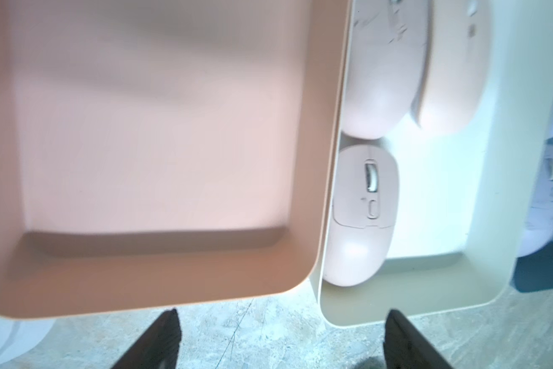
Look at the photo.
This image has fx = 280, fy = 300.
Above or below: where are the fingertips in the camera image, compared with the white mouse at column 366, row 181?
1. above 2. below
2.
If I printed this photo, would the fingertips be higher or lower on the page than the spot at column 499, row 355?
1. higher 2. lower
1.
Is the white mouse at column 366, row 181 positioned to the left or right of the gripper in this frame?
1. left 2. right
2.
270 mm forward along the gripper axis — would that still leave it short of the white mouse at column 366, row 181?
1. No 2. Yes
1.
